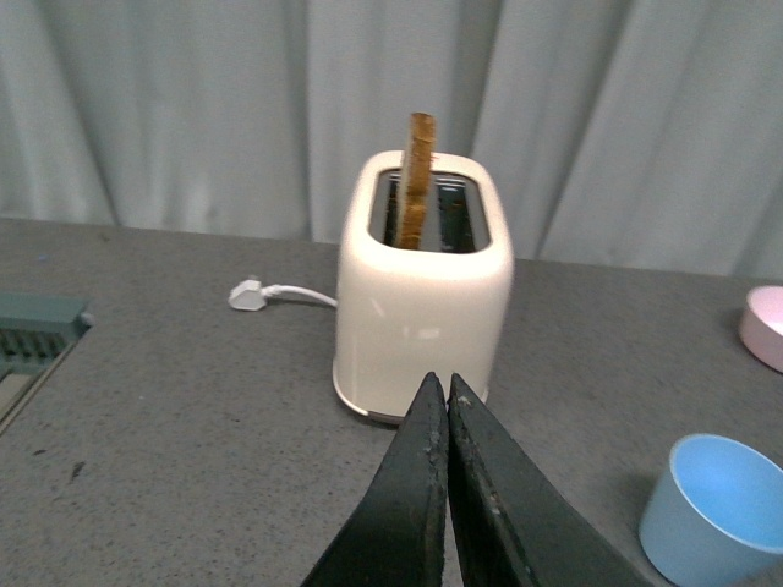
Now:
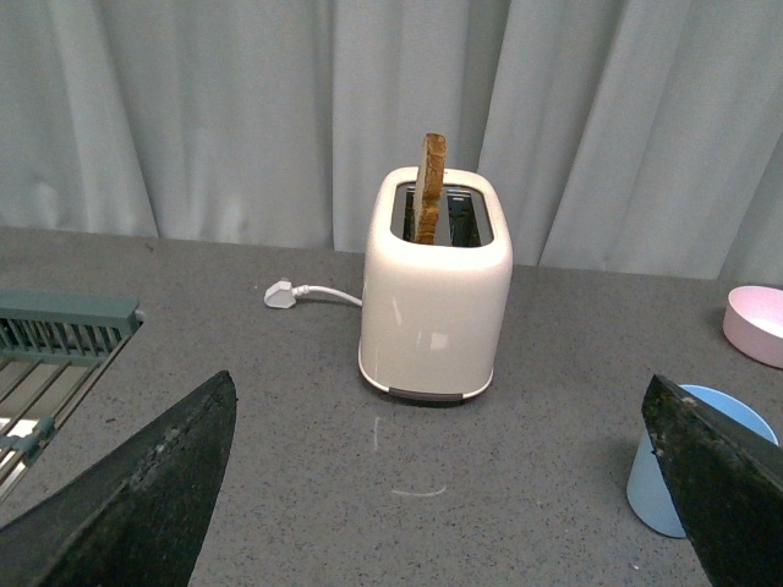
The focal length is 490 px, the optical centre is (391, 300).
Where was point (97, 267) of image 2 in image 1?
[42, 261]
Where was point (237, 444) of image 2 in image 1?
[189, 481]
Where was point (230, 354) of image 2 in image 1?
[187, 366]
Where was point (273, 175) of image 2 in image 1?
[242, 157]
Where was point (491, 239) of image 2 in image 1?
[487, 241]
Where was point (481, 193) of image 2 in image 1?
[476, 183]
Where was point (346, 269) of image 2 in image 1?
[325, 264]
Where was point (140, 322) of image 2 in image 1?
[86, 326]
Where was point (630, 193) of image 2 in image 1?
[641, 182]
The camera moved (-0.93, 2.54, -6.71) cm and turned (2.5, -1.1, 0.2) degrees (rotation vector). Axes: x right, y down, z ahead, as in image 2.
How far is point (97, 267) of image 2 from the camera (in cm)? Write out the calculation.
Same point in image 1: (42, 261)
Lens distortion: small
Corrected for the turn = (42, 261) rotated by (-2.5, 1.1, -0.2) degrees = (57, 284)
Parallax in x = 57 − 97 = -40 px
Pixels from centre = 57 − 391 = -334 px
Depth = (focal length × move right − pixels from centre × move ahead) ÷ parallax = (490 × (-0.93) − (-334) × (-6.71)) ÷ (-40) = (-455.7 − 2241.14) ÷ (-40) = -2696.84 ÷ (-40) = 67.4 cm
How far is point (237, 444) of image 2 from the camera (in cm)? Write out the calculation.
Same point in image 1: (189, 481)
Lens distortion: small
Corrected for the turn = (189, 481) rotated by (-2.5, 1.1, -0.2) degrees = (197, 505)
Parallax in y = 505 − 444 = 61 px
Pixels from centre = 505 − 300 = 205 px
Depth = (focal length × move down − pixels from centre × move ahead) ÷ parallax = (490 × 2.54 − 205 × (-6.71)) ÷ 61 = (1244.6 − (-1375.55)) ÷ 61 = 2620.15 ÷ 61 = 43.0 cm
